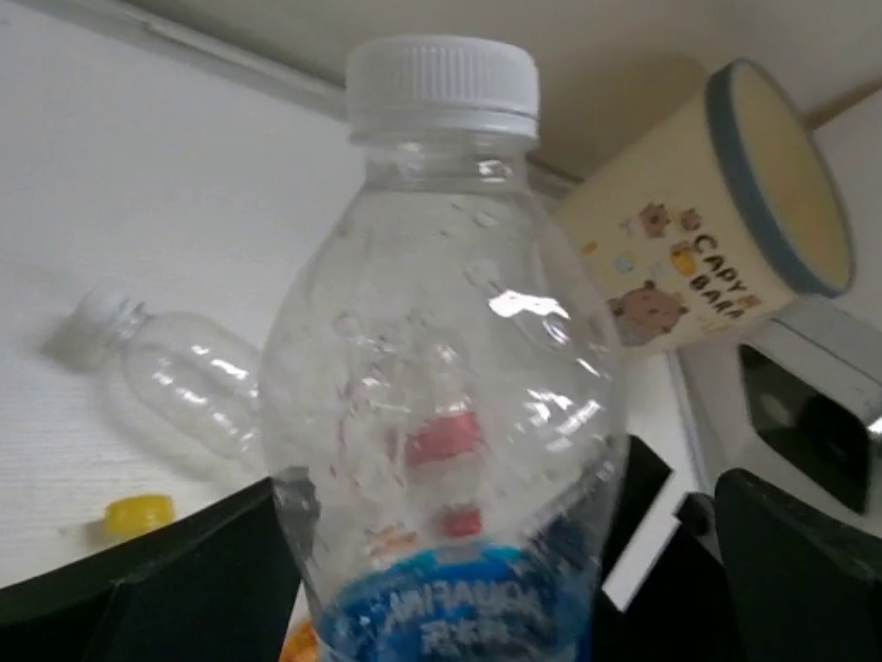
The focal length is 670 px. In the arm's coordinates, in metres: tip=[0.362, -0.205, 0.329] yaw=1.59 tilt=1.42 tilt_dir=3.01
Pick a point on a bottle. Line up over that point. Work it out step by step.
Bottle: at (186, 365)
Where the gripper would land: (512, 481)
Offset right in the image ≈ -0.001 m
Offset up in the image ≈ 0.162 m
Image right, in the arm's axes = (cos(yaw), sin(yaw)) = (cos(1.59), sin(1.59)) = (-0.019, 1.000)
Image up, in the arm's axes = (-sin(yaw), cos(yaw)) = (-1.000, -0.019)
Move = offset right · image right + offset up · image up = -0.001 · (-0.019, 1.000) + 0.162 · (-1.000, -0.019) = (-0.162, -0.004) m
Target = tip + move = (0.362, -0.205) + (-0.162, -0.004) = (0.200, -0.209) m
Distance to move = √((-0.162)² + (-0.004)²) = 0.162 m
Lined up to begin with (within 0.02 m)? 0.162 ≥ 0.02, so no
